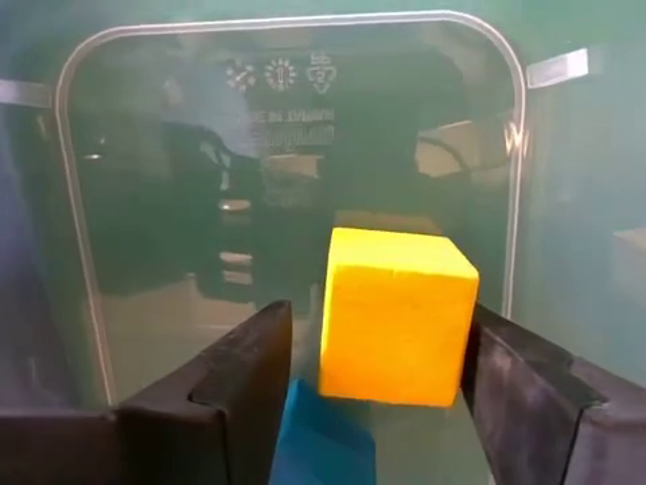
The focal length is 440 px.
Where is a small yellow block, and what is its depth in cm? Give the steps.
Pixel: (401, 287)
Endpoints: (324, 311), (469, 325)
Size in pixels = √((469 − 324)² + (325 − 311)²) = 146 px
True size ≈ 3.0 cm
Depth = focal length × true size / size in pixels = 440 × 3.0 / 146 = 9.0 cm
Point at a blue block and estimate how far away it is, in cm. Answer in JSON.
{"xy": [326, 446], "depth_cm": 11.5}
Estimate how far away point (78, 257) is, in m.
0.124
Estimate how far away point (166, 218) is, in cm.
12.0
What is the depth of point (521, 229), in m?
0.117
